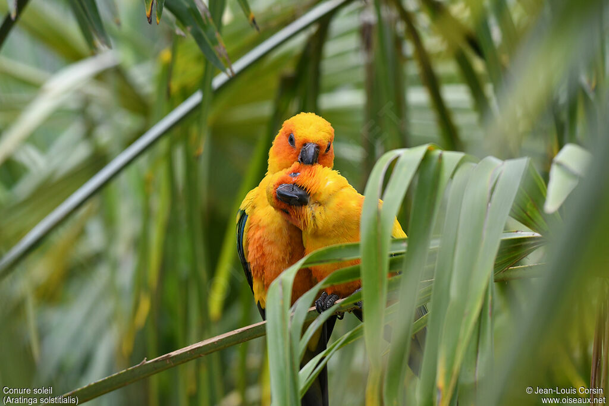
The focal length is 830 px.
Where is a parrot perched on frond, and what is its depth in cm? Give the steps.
Location: (329, 226)
Opposite edges: (292, 166), (416, 373)
Span in pixels = sqrt((416 - 292)^2 + (373 - 166)^2) = 241 px
Physical span ≈ 15.5 cm
Depth = focal length * physical span / span in pixels = 830 * 15.5 / 241 = 53.4 cm
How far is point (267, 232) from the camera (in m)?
0.586
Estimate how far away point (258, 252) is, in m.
0.596
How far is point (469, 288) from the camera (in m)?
0.368
